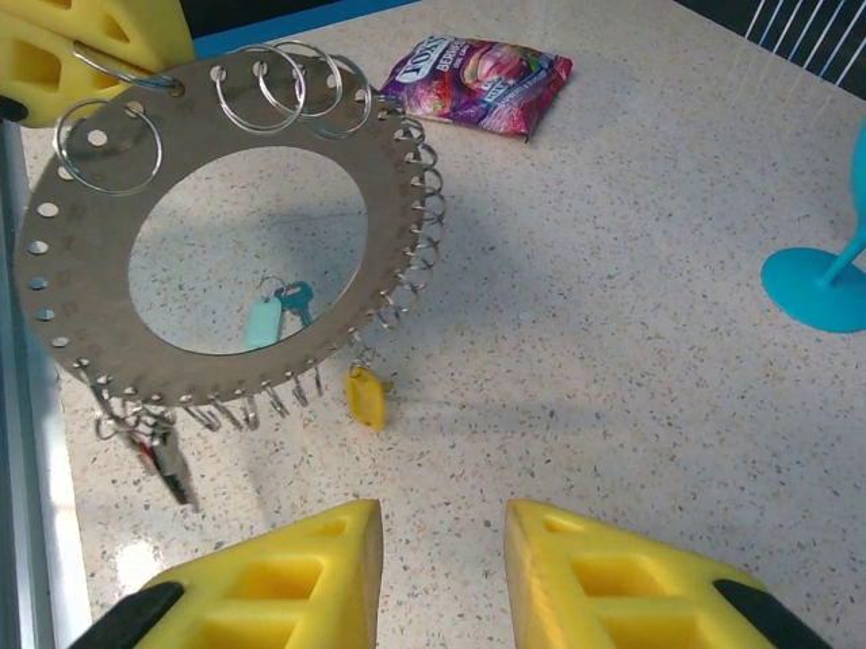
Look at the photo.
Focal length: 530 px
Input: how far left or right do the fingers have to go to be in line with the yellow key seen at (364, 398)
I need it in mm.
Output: left by 40
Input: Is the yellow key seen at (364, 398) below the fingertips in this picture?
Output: no
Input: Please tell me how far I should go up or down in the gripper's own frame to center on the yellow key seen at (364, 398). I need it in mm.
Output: down by 87
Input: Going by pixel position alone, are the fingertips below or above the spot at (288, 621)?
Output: above
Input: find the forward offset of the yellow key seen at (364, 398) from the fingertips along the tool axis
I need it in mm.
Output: 171
